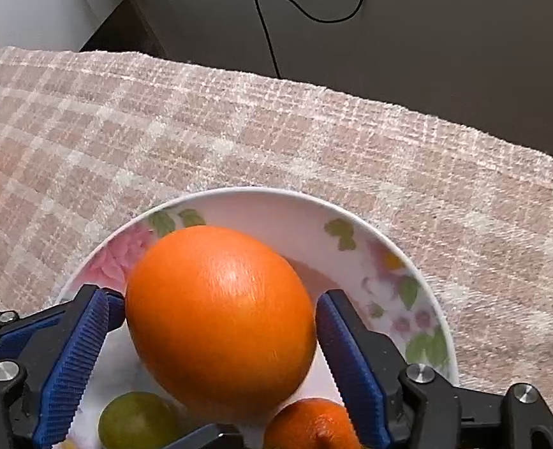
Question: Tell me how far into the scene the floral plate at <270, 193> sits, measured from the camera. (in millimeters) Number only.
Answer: 166

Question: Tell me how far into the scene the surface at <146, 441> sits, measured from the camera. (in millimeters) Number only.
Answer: 135

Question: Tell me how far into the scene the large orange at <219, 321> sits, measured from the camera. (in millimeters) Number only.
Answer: 113

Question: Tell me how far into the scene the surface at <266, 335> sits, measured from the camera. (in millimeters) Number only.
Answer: 115

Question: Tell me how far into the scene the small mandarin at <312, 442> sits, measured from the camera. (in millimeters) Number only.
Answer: 121

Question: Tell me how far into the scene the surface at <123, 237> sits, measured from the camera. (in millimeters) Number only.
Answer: 172

